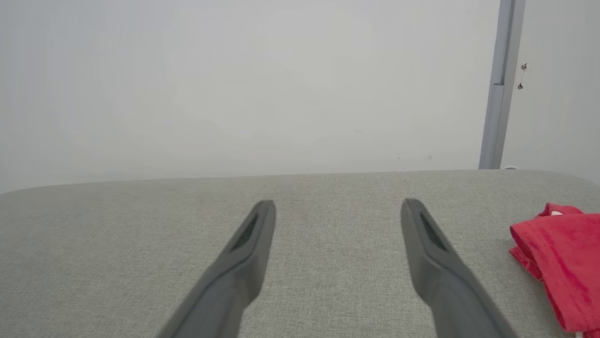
(1) am i right that the spot at pixel x=381, y=195 is further from camera than the spot at pixel x=26, y=151
(Y/N)
Solution: N
(2) Which is nearer to the camera, would you say: the spot at pixel x=486, y=213 or the spot at pixel x=49, y=202?
Solution: the spot at pixel x=486, y=213
(3) Give me the direct distance from the spot at pixel x=350, y=87 to the spot at pixel x=26, y=151. In millimetres, please.
Solution: 752 mm
